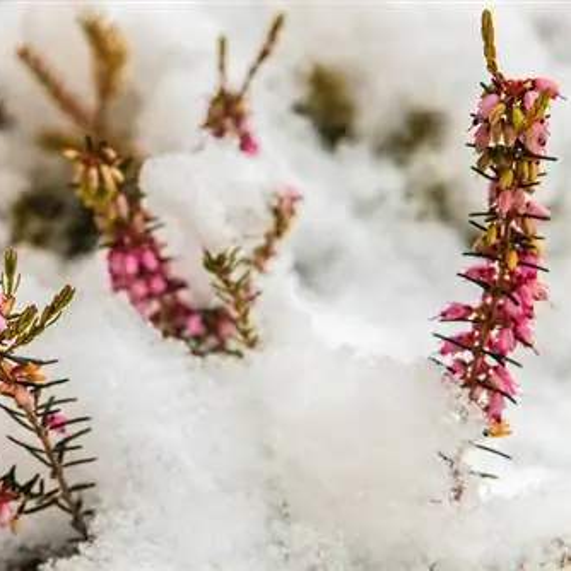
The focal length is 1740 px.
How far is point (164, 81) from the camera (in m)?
0.527
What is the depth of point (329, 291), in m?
0.507
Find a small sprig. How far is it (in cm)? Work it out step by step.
Pixel: (501, 243)
Opposite edges: (457, 496), (488, 14)
Size in the image = sqrt((488 - 457)**2 + (496 - 14)**2) = 483 px
Real size ~ 9.7 cm
Depth = focal length * real size / size in the image = 1740 * 9.7 / 483 = 34.9 cm
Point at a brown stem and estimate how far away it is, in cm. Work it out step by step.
Pixel: (58, 476)
Opposite edges: (29, 409), (86, 539)
Size in the image = sqrt((86 - 29)**2 + (539 - 409)**2) = 142 px
Real size ~ 3.1 cm
Depth = focal length * real size / size in the image = 1740 * 3.1 / 142 = 38.0 cm
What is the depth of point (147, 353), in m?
0.425
